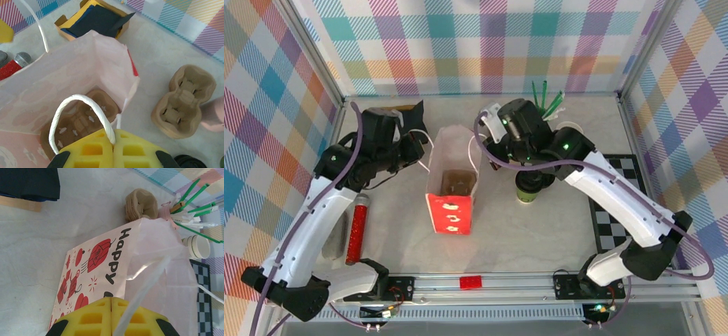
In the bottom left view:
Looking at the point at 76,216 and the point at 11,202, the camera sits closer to the point at 11,202.
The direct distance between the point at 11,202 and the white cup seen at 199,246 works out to 55.1 centimetres.
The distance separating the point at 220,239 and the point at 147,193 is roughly 54.8 centimetres.
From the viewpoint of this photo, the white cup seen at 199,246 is 45.7 centimetres away.
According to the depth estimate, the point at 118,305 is 7.8 centimetres from the camera.
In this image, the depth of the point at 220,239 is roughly 72.4 centimetres.
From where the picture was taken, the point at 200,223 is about 43.7 centimetres away.
